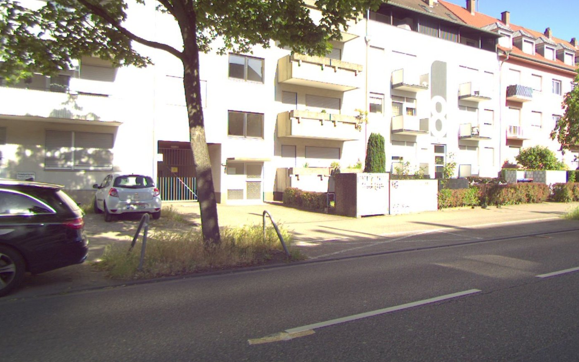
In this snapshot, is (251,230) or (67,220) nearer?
(67,220)

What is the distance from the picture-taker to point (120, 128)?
17.4 metres

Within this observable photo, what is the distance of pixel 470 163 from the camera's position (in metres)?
29.9

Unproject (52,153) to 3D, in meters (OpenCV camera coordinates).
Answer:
(-9.44, -1.07, 16.20)

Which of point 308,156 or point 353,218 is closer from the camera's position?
point 353,218

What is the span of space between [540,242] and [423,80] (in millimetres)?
18504

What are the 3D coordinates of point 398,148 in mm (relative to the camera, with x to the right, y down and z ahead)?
(7067, -1984, 26393)

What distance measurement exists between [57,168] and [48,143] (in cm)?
99

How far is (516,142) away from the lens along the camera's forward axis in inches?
1296

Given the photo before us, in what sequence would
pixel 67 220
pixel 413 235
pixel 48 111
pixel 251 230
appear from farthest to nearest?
pixel 48 111 > pixel 413 235 > pixel 251 230 > pixel 67 220

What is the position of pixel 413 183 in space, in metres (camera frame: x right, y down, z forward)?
(5.01, 0.07, 16.51)

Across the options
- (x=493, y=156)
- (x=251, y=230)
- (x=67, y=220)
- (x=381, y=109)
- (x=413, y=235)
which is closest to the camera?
(x=67, y=220)

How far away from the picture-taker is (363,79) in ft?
80.8

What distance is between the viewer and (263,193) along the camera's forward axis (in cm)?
2123

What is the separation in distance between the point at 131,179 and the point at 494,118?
92.1ft

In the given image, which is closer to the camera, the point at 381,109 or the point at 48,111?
the point at 48,111

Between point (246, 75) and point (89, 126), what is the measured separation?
29.7ft

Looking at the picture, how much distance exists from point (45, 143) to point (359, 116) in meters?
14.8

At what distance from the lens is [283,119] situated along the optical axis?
2074 cm

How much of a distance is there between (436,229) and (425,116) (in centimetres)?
1648

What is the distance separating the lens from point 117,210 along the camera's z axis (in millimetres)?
13908

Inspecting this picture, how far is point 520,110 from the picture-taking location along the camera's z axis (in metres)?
33.2

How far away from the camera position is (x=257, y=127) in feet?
70.6
